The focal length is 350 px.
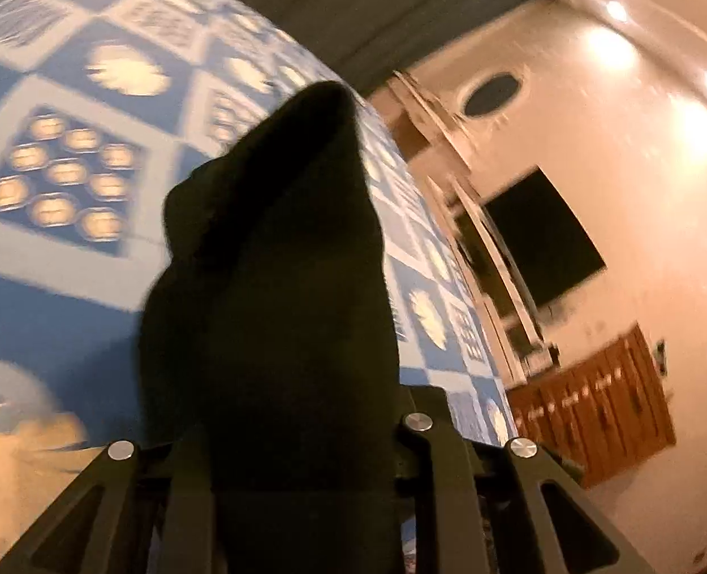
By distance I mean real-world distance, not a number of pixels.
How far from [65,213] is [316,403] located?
27.3 cm

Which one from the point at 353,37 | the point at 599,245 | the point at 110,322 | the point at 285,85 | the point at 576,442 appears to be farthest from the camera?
the point at 353,37

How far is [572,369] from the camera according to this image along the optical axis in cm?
144.0

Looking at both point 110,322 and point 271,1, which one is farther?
point 271,1

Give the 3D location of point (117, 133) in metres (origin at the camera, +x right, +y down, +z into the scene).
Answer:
(-0.254, -0.165, 0.284)

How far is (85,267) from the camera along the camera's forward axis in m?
0.206

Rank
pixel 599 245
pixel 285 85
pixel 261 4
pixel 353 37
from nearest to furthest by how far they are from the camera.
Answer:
pixel 285 85
pixel 599 245
pixel 261 4
pixel 353 37

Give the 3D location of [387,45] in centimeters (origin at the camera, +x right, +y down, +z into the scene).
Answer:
(40.0, -239.7, 284.0)

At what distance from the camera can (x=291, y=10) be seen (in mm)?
2278

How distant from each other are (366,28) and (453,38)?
98.1cm

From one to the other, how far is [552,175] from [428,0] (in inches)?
80.93

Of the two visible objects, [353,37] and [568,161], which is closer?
[568,161]

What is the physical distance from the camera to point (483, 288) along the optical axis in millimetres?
2035

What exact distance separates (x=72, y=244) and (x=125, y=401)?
0.130 metres

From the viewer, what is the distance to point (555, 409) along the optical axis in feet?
4.644

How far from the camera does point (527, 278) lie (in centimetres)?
187.9

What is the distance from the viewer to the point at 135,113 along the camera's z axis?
1.043 feet

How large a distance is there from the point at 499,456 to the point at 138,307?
261mm

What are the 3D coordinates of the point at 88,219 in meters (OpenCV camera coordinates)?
(-0.221, -0.054, 0.223)

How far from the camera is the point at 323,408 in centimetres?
7.6

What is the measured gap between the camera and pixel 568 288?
5.537 feet

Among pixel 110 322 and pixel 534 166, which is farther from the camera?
pixel 534 166

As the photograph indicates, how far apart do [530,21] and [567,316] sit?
10.310ft
